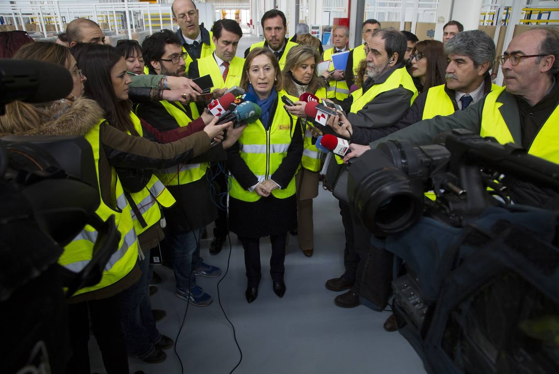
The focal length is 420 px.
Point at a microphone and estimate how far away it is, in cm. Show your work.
Position in the image: (242, 114)
Opposite edges: (217, 121), (261, 109)
Size in pixels = sqrt((261 - 217)^2 + (121 - 109)^2) = 46 px
Physical size ≈ 21.8 cm
Distance = focal length * physical size / size in pixels = 420 * 21.8 / 46 = 199.0 cm
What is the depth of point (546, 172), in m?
0.918
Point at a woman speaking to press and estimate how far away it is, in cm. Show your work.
Position in the image: (266, 173)
Opposite edges: (252, 301), (268, 50)
Size in pixels = sqrt((268 - 252)^2 + (301 - 50)^2) = 252 px
Physical size ≈ 135.2 cm
Distance = focal length * physical size / size in pixels = 420 * 135.2 / 252 = 225.3 cm
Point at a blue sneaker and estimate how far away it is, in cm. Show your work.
Position in the image: (195, 296)
Opposite edges: (175, 292), (212, 300)
Size in pixels = sqrt((212 - 175)^2 + (300 - 292)^2) = 38 px
Physical size ≈ 21.4 cm
Distance = focal length * physical size / size in pixels = 420 * 21.4 / 38 = 236.5 cm
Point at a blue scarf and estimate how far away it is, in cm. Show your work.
Position in the image: (264, 105)
Opposite edges: (251, 84), (267, 129)
Size in pixels = sqrt((267 - 251)^2 + (129 - 84)^2) = 48 px
Physical size ≈ 25.3 cm
Distance = focal length * physical size / size in pixels = 420 * 25.3 / 48 = 221.4 cm
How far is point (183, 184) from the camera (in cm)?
213.8
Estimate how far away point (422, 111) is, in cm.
210.0
